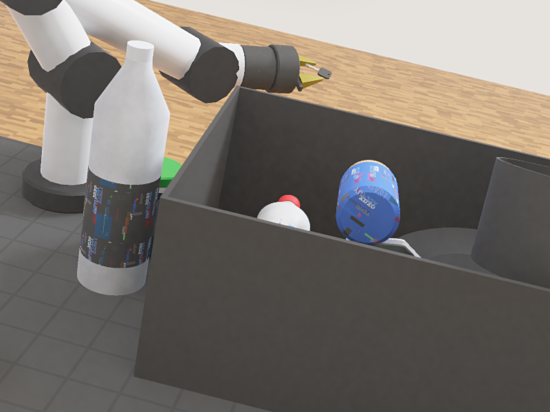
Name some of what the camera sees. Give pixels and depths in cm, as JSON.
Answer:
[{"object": "bottle", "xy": [123, 177], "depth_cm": 97.9}, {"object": "jar", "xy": [368, 203], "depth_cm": 94.0}]

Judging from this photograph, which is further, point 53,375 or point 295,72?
point 295,72

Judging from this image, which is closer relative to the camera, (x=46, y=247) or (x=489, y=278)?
(x=489, y=278)

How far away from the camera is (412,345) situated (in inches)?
33.42

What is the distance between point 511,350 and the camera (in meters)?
0.835

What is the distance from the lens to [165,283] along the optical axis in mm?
863

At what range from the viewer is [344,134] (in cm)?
118.3

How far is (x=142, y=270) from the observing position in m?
1.062

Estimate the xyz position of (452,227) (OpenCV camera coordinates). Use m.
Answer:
(0.250, 0.031, 1.190)

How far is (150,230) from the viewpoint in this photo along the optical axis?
1.042 metres

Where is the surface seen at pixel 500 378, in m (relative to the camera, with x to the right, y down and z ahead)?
(0.228, 0.174, 0.849)

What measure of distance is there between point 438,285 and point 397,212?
0.145 metres

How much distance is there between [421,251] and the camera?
3.767 ft

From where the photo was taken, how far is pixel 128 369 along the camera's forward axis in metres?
0.926

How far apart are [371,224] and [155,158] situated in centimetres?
26.4

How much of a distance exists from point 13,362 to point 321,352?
1.081 ft

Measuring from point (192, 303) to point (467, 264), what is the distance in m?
0.429
